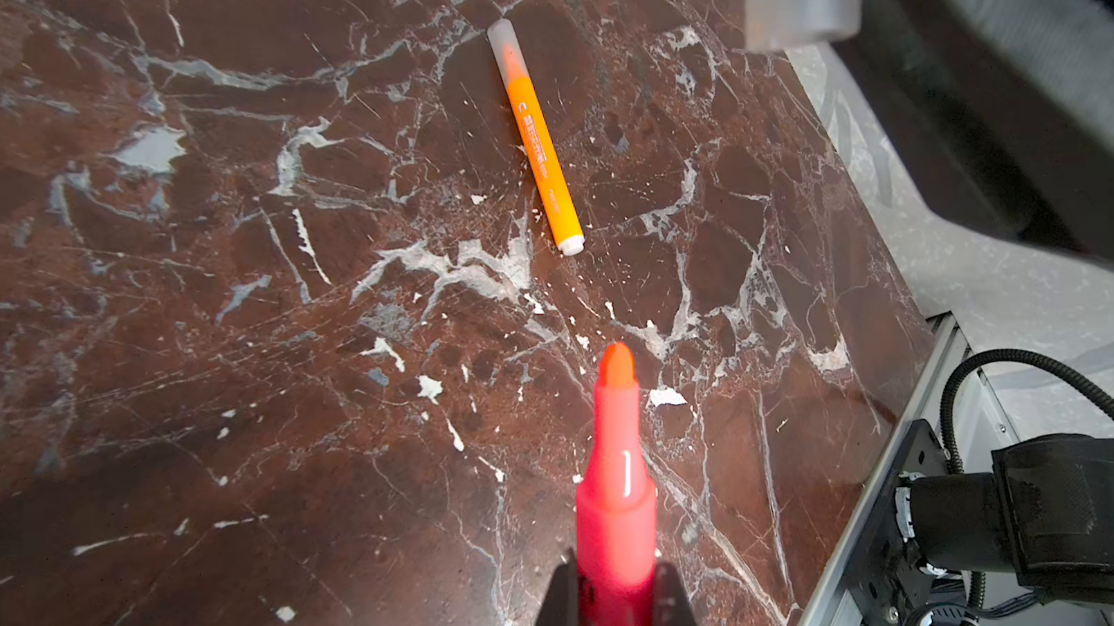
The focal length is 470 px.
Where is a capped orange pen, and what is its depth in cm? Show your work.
Location: (535, 135)
Edges: (498, 20), (574, 254)
Size in the image = √((574 − 498)² + (254 − 20)²) = 246 px
Real size ≈ 13.7 cm
Depth = focal length × real size ÷ size in the image = 470 × 13.7 ÷ 246 = 26.2 cm
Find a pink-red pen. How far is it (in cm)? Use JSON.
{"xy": [616, 487], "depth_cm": 7.3}
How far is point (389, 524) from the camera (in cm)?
17.5
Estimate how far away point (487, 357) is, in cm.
21.7
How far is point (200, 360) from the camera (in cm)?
15.8
